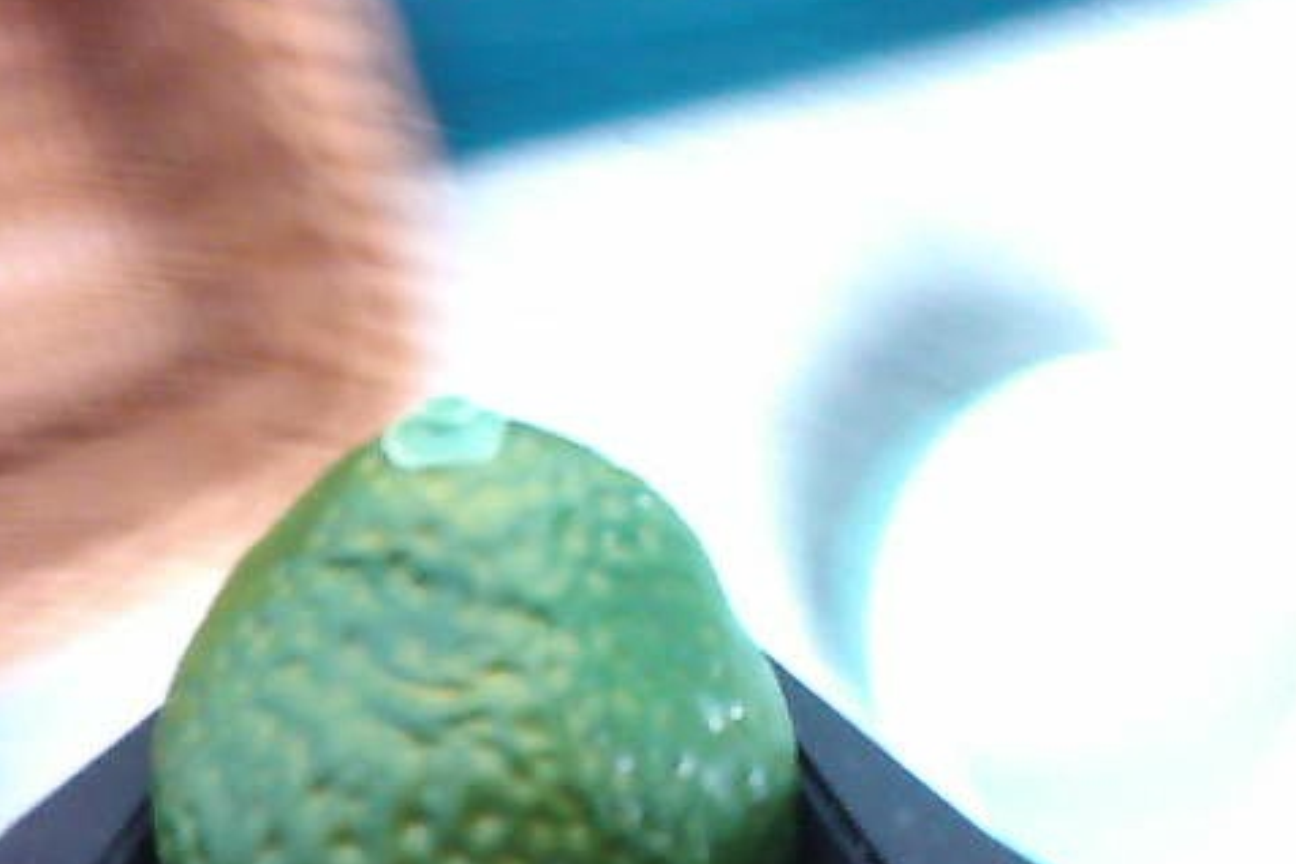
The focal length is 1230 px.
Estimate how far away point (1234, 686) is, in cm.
34.9
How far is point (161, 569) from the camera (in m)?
0.216
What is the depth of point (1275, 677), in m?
0.353
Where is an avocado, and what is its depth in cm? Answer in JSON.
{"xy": [476, 762], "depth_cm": 7.5}
